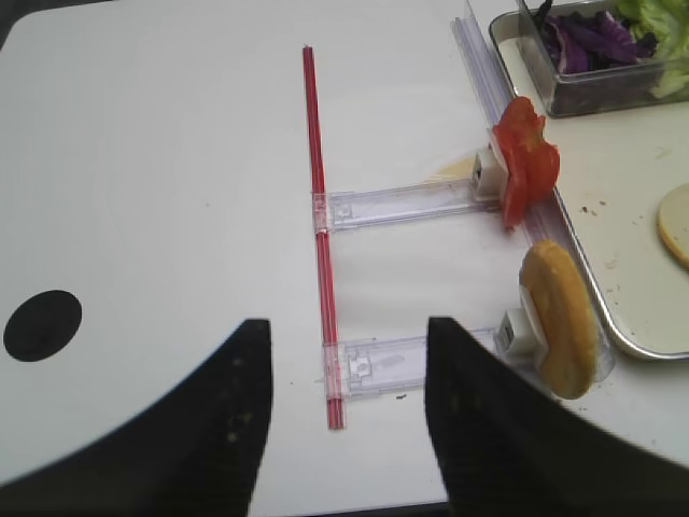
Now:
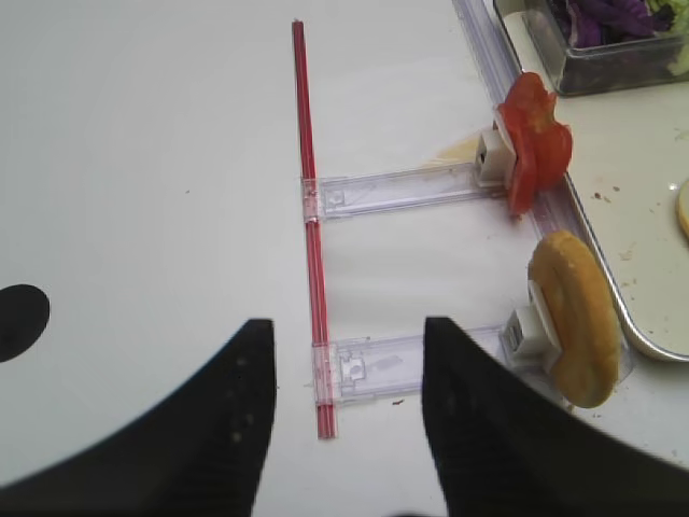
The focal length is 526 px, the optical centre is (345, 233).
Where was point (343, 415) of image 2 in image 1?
[351, 408]
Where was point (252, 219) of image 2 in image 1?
[266, 230]
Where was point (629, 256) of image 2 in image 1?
[613, 265]
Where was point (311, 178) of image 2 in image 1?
[321, 192]
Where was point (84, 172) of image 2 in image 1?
[111, 187]
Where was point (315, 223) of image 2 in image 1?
[325, 234]
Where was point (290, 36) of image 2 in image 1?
[300, 60]
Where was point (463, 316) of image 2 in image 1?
[463, 317]
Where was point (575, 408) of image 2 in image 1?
[563, 401]
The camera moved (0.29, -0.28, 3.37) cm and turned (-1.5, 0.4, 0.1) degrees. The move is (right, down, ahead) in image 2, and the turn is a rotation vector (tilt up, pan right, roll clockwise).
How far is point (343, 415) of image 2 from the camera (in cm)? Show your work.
In image 1: (351, 408)
Lens distortion: small
Corrected for the turn = (351, 408) rotated by (1.5, -0.4, -0.1) degrees = (348, 393)
Disparity in y = 393 - 415 = -22 px
Pixels from centre = 393 - 233 = 160 px
Depth = (focal length * move down - pixels from centre * move ahead) / disparity = (526 * (-0.28) - 160 * 3.37) / (-22) = (-147.28 - 539.2) / (-22) = -686.48 / (-22) = 31.2 cm
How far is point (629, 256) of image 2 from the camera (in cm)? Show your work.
In image 1: (613, 265)
Lens distortion: small
Corrected for the turn = (613, 265) rotated by (1.5, -0.4, -0.1) degrees = (608, 251)
Disparity in x = 608 - 629 = -21 px
Pixels from centre = 608 - 345 = 263 px
Depth = (focal length * move right - pixels from centre * move ahead) / disparity = (526 * 0.29 - 263 * 3.37) / (-21) = (152.54 - 886.31) / (-21) = -733.77 / (-21) = 34.9 cm
